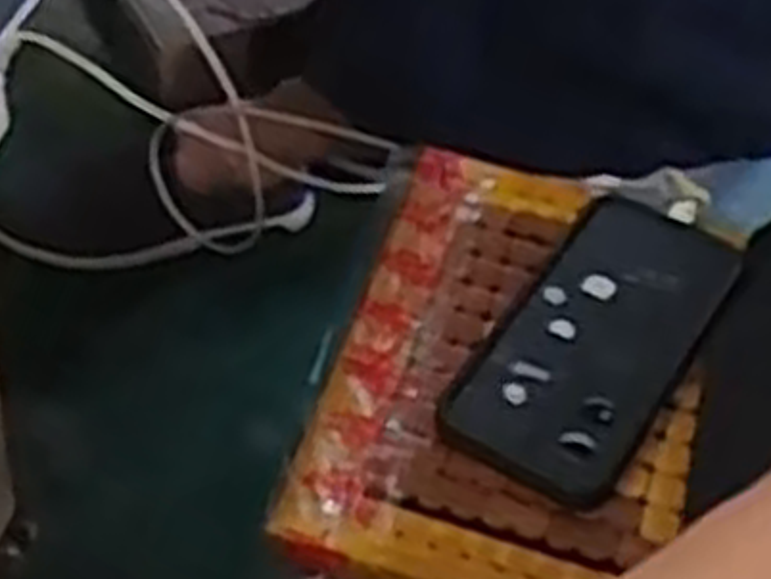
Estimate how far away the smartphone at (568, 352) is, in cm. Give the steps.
Opposite edges: (670, 218), (506, 478)
Actual span across the view ~ 13.8 cm
Apparent span = sqrt((670 - 506)**2 + (478 - 218)**2) = 307 px
Focal length ~ 1540 px
Depth = focal length * actual span / apparent span = 1540 * 13.8 / 307 = 69.2 cm
